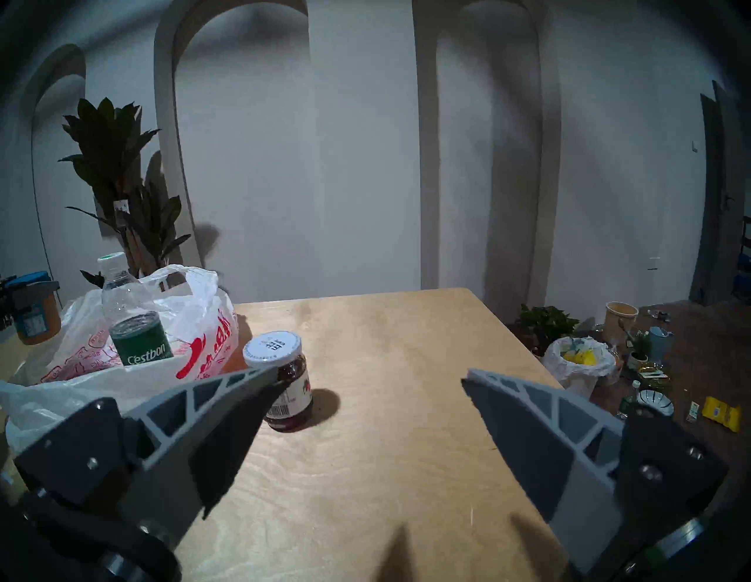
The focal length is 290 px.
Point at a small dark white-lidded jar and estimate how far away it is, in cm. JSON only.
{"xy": [275, 348], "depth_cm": 26.5}
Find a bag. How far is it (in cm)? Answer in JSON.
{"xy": [577, 378], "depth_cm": 113.2}
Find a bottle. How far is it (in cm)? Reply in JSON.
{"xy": [136, 332], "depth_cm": 28.8}
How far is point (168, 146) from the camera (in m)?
1.320
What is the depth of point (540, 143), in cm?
155.7
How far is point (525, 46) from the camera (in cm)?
136.1
